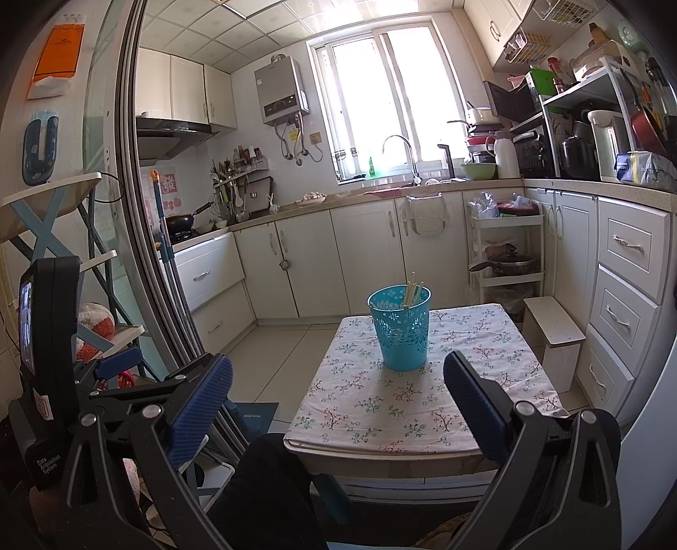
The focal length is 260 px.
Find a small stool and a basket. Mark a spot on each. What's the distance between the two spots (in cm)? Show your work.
Small stool: at (549, 327), depth ≈ 71.7 cm
Basket: at (400, 329), depth ≈ 48.6 cm
Offset in the image plane ≈ 66.0 cm
Depth offset = 71.7 - 48.6 = 23.1 cm
Total distance = sqrt(offset in the image plane^2 + depth offset^2) = sqrt(66.0^2 + 23.1^2) = 69.9 cm
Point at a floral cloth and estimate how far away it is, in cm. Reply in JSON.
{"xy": [360, 405], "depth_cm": 45.7}
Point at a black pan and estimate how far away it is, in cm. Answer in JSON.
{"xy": [182, 222], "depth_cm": 148.5}
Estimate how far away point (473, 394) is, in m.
0.086
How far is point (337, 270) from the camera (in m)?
1.542
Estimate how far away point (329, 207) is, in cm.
141.5
